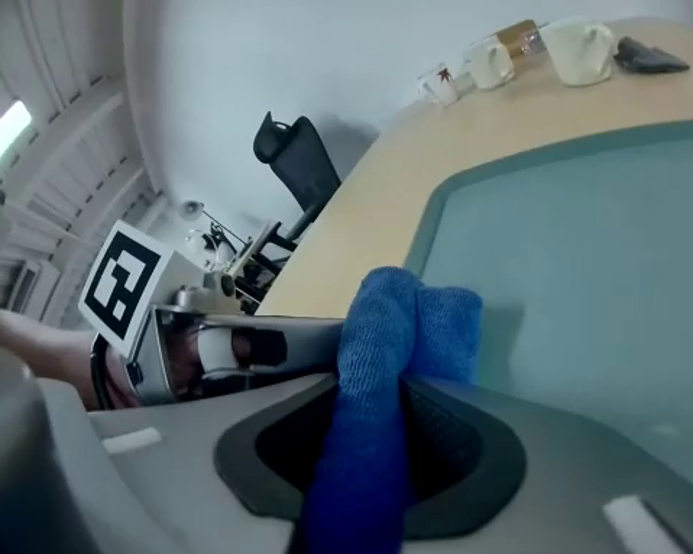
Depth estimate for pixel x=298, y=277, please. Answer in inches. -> I'd estimate 15.6 inches.
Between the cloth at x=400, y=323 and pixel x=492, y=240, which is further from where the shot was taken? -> The farther one is pixel x=492, y=240.
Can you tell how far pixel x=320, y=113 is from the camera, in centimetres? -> The camera is 96.3 centimetres from pixel x=320, y=113.
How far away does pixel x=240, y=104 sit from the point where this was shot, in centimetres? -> About 107.8 centimetres.
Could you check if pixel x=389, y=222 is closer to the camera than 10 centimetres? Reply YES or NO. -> NO
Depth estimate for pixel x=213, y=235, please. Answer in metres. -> It's about 2.361 metres away.
